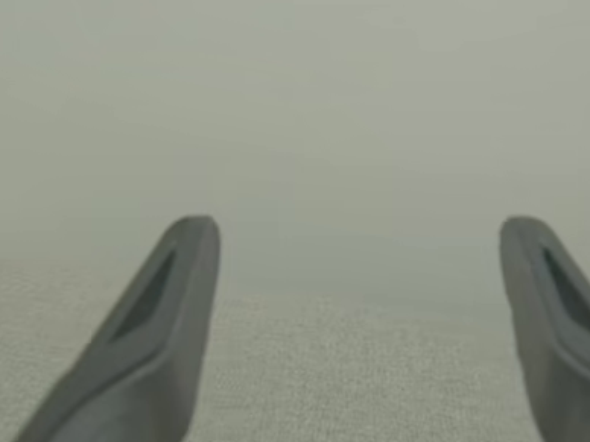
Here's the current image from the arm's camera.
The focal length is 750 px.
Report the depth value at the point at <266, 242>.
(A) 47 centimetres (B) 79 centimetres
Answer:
B
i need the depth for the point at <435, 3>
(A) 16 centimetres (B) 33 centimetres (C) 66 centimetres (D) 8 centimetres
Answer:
C
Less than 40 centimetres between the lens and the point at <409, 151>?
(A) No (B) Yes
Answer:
A
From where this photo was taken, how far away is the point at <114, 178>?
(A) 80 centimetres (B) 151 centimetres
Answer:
A
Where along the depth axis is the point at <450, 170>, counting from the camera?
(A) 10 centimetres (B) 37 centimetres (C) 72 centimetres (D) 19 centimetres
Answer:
C
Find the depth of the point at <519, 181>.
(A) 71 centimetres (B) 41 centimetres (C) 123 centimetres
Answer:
A
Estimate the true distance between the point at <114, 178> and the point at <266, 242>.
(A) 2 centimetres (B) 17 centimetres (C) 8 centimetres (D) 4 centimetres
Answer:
B
